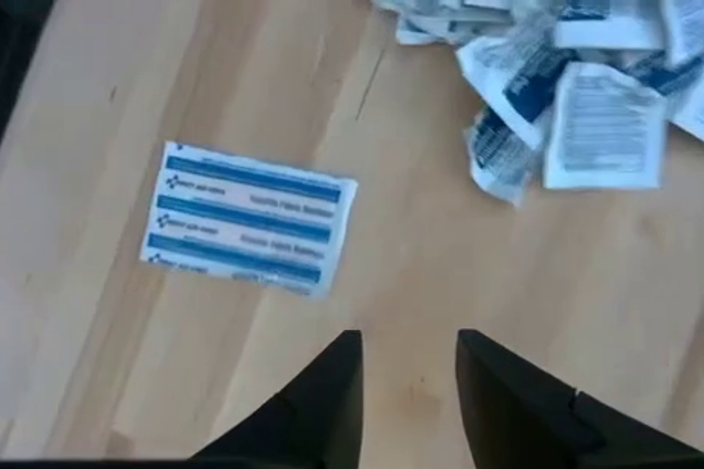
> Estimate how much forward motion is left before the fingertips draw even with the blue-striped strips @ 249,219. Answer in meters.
0.119
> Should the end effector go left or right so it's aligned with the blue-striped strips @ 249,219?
left
